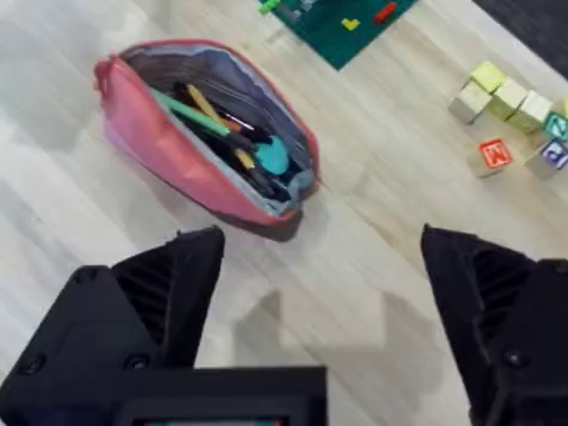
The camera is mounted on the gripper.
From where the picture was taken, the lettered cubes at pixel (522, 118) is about 470mm away.
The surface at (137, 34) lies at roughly 503mm from the camera.
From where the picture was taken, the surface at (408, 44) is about 511mm away.
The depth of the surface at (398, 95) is 493mm.
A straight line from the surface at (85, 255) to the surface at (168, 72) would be 195mm long.
